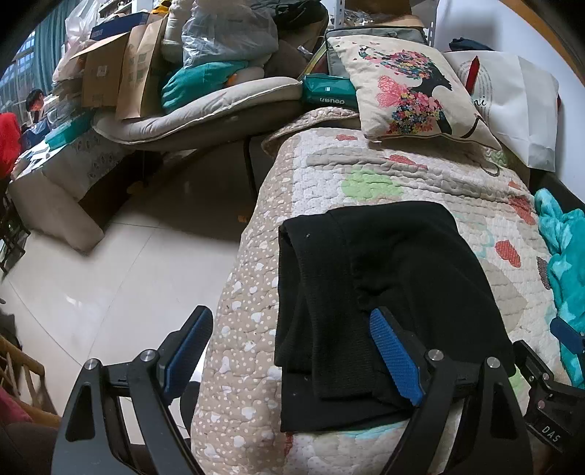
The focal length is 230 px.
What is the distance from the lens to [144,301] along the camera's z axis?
0.563 meters

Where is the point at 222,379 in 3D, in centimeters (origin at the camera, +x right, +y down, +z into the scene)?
(-6.6, 12.6, 17.8)

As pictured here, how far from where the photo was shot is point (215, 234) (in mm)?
732

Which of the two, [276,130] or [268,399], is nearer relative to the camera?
[268,399]

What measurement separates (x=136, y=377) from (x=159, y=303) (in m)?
0.625

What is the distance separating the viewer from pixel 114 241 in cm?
72.3

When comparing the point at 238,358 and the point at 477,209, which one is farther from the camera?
the point at 477,209

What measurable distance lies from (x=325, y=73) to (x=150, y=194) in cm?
92.8

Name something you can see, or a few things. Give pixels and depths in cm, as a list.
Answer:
- quilted bedspread (366, 175): 32.6 cm
- black pants (380, 296): 14.1 cm

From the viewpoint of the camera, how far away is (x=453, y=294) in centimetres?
13.0

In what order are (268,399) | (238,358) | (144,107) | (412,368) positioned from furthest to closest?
(144,107), (238,358), (268,399), (412,368)

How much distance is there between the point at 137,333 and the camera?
0.497 meters

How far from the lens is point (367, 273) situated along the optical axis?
145 mm

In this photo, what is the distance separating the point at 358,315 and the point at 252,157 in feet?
2.147

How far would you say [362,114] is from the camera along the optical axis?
37.2 centimetres

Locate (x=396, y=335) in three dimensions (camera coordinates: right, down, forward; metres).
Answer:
(0.045, 0.038, 0.084)

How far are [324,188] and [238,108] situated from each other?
0.303m

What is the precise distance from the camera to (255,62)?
543 mm
